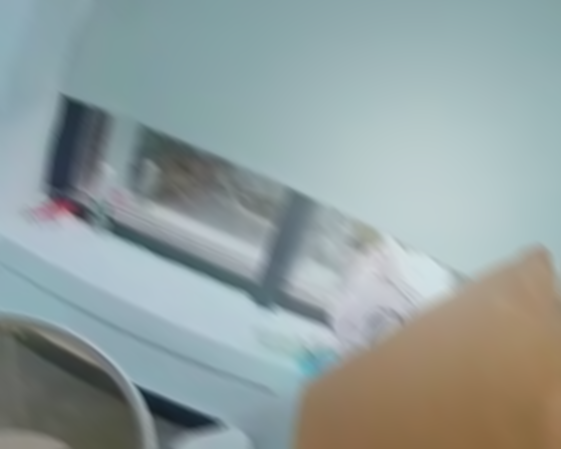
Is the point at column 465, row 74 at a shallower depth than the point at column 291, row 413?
no
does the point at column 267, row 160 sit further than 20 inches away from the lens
yes
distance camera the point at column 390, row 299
31.4 inches
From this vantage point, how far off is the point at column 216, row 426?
37.3 inches
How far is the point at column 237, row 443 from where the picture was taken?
21.5 inches
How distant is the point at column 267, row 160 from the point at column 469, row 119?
21.4 inches
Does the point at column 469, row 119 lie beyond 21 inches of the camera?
yes
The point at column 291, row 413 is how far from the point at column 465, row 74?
36.7 inches
